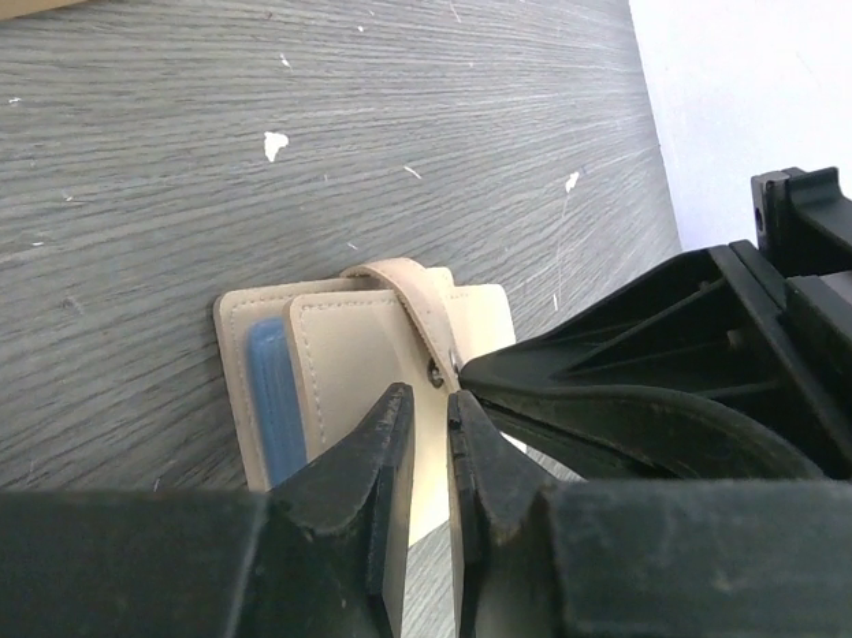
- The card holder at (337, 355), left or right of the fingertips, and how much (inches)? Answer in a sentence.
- With respect to the gripper tips, the lateral displacement of the card holder at (337, 355) is 0.8 in left.
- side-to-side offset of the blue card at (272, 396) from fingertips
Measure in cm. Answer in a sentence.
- The left/right gap between the gripper fingers and the blue card at (272, 396) measures 3.6 cm left.
